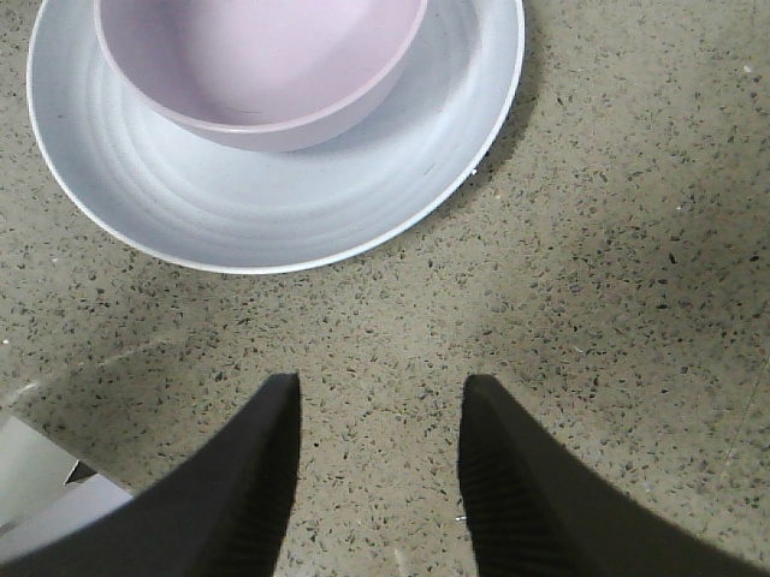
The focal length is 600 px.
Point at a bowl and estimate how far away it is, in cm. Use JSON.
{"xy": [266, 75], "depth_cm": 28.1}
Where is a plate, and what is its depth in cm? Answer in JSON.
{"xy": [205, 204], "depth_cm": 26.3}
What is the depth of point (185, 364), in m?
0.250
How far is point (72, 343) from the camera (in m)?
0.257
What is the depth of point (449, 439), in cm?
23.3
